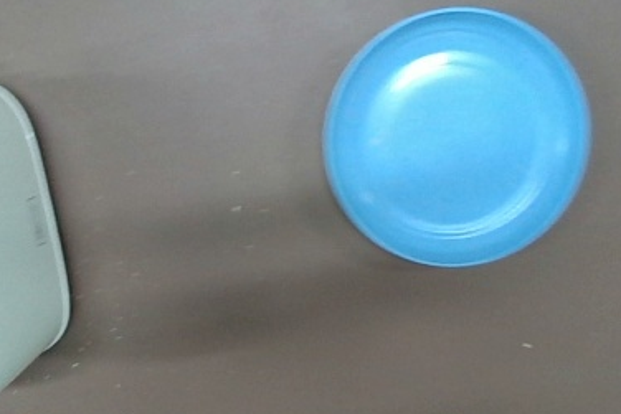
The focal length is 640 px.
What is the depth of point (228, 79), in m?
0.507
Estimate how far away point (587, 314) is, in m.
0.530
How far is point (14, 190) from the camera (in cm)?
45.9
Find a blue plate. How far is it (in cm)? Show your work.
Location: (456, 134)
Endpoints: (324, 137), (588, 137)
Span in the image = 588 - 324 = 264 px
True span ≈ 20.1 cm
Depth = focal length × true span / span in the image = 640 × 20.1 / 264 = 48.7 cm
